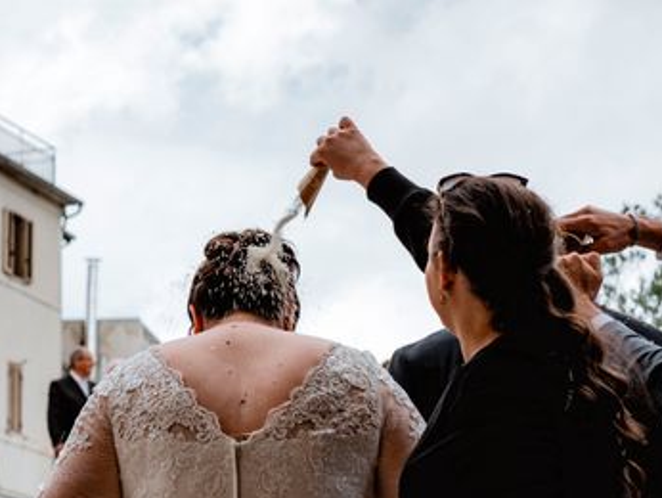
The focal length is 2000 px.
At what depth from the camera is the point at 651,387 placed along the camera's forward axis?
3568 millimetres

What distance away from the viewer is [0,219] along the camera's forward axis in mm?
43631

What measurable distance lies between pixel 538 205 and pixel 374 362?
3.10ft

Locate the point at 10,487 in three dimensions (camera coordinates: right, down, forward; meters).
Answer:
(-6.97, 5.18, 43.28)

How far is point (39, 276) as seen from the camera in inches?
1773

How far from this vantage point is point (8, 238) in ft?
144

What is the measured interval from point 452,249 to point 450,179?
182 millimetres

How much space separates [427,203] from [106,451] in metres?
0.89

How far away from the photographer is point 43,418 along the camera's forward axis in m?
45.3

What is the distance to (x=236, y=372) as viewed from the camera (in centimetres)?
423

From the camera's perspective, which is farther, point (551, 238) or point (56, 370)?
point (56, 370)

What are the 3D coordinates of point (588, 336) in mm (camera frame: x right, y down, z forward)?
(438, 148, 3404)

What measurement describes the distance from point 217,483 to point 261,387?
0.22 metres

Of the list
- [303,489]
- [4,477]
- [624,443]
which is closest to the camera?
[624,443]

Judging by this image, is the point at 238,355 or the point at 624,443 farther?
the point at 238,355

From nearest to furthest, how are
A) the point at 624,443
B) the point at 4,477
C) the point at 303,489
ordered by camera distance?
the point at 624,443
the point at 303,489
the point at 4,477

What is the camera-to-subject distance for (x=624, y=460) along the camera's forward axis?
336 centimetres

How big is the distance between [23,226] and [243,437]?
41.0m

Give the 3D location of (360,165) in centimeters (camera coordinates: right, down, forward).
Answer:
(6, -18, 421)

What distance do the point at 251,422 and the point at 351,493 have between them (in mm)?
257

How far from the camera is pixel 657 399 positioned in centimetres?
356

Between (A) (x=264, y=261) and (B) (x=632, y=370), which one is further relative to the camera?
(A) (x=264, y=261)

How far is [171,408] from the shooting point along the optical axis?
419cm
